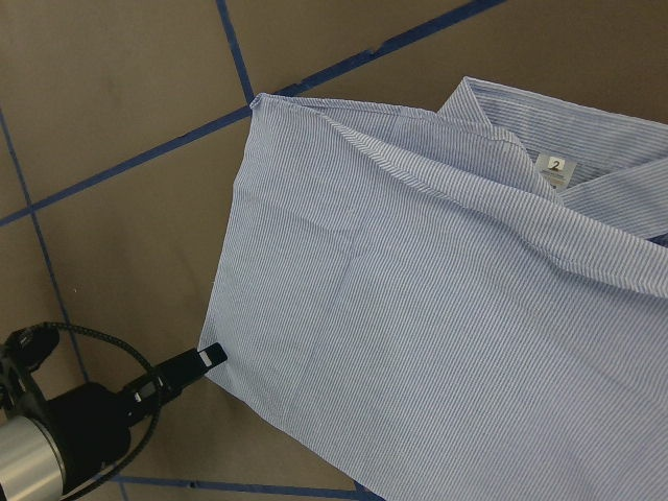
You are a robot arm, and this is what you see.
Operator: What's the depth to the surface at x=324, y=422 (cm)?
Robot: 46.3cm.
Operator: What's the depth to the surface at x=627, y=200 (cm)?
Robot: 32.5cm.
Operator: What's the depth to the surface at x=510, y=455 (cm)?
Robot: 38.7cm.
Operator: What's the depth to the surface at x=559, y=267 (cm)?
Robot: 34.2cm.
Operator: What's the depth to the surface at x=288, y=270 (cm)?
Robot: 46.3cm.
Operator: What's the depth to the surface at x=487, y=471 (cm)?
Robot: 39.6cm.
